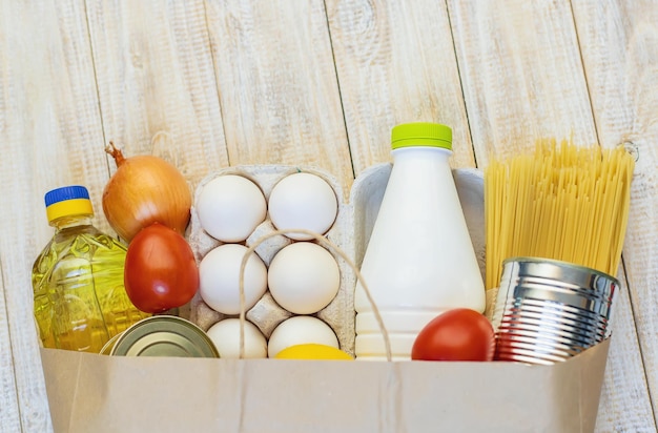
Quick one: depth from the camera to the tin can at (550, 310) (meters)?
0.69 m
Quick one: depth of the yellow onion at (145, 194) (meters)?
0.78 m
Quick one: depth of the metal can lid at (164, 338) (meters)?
0.72 m
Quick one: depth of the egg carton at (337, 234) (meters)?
0.79 m
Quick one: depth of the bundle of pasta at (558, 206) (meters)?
0.75 m
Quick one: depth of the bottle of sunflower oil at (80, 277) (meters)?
0.78 m
